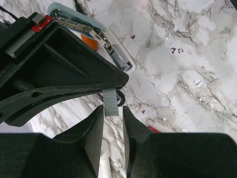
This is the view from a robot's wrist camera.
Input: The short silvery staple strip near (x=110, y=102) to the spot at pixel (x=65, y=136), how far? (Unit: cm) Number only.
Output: 6.8
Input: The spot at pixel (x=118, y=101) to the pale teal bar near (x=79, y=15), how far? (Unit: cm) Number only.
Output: 18.2
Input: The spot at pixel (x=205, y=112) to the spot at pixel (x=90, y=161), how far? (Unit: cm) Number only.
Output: 23.4
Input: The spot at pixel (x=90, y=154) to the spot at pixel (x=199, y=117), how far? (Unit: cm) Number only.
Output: 23.5
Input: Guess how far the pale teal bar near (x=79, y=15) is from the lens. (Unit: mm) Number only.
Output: 236
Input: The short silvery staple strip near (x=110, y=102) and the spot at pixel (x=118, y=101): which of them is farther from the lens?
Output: spot at pixel (x=118, y=101)
